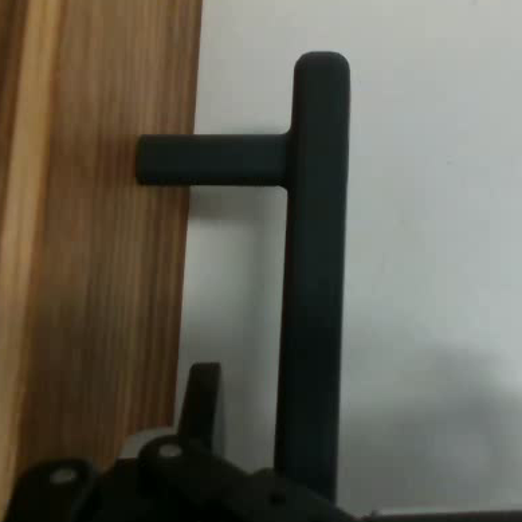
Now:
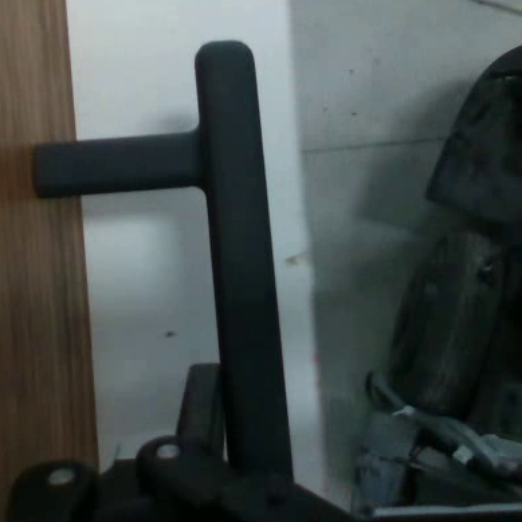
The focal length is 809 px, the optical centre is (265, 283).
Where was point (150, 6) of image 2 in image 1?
out of view
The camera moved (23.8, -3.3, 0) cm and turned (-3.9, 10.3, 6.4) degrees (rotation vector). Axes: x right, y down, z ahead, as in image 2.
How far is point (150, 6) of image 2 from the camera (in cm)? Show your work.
Match in image 1: out of view, so can't triangulate
Estimated depth ≈ 36.7 cm
